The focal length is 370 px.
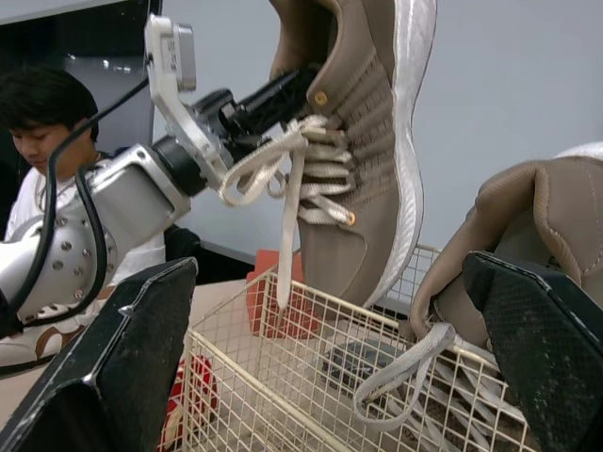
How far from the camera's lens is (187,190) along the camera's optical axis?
25.0 centimetres

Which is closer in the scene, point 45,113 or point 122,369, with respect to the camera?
point 122,369

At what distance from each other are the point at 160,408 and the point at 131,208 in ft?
0.62

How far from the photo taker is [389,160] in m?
0.21

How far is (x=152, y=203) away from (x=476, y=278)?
0.21 m

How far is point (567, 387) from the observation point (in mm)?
64

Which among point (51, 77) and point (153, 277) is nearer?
point (153, 277)

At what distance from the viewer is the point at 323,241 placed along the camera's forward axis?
25.3cm

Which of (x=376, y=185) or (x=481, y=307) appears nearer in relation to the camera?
(x=481, y=307)

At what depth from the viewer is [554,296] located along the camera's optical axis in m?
0.07

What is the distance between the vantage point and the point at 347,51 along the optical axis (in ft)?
0.64

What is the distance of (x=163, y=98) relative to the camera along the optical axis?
7.86 inches

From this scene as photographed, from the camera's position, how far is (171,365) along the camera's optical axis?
81 millimetres

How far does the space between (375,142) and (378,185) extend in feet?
0.09

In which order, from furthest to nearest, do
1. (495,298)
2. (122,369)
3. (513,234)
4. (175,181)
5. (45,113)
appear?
(45,113), (175,181), (513,234), (495,298), (122,369)

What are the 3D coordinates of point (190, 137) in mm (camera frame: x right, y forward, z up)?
(-65, 216, 55)

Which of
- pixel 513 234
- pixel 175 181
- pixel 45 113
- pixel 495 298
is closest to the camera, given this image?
pixel 495 298

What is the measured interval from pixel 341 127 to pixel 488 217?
100mm

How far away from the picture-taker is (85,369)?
0.185 feet

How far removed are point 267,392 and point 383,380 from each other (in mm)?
60

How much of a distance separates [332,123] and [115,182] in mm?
140

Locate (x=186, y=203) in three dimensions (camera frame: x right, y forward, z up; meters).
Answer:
(-0.079, 0.254, 0.018)

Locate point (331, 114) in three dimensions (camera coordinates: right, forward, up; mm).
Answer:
(19, 224, 71)
